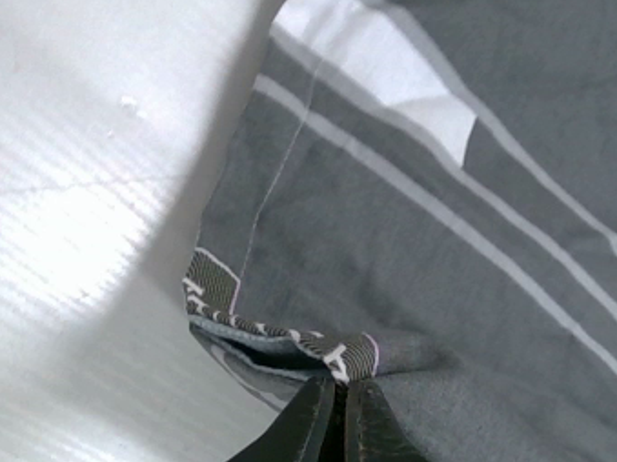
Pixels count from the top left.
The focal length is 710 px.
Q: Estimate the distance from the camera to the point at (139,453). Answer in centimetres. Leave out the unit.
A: 20.2
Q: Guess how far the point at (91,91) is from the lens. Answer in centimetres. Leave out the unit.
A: 20.7
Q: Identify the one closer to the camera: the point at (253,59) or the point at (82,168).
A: point at (82,168)
